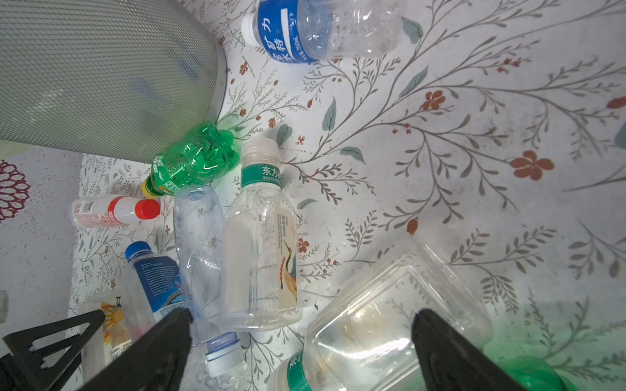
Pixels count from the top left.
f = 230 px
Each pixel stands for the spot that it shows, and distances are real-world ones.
Going straight from point 397,388 to point 220,331 covers 16.2 cm.
Point 454,16 sits 18.9 cm from the camera.
From point 420,315 to point 204,148 it is 25.0 cm.
The z-distance from the camera to point 526,250 is 15.3 cm.
Of point 220,331 and point 204,148, the lower depth value goes to point 220,331.
Seen from the camera, point 397,388 lies at a depth of 12.9 cm.
Of point 420,315 and point 267,47, the one farther from the camera is point 267,47.
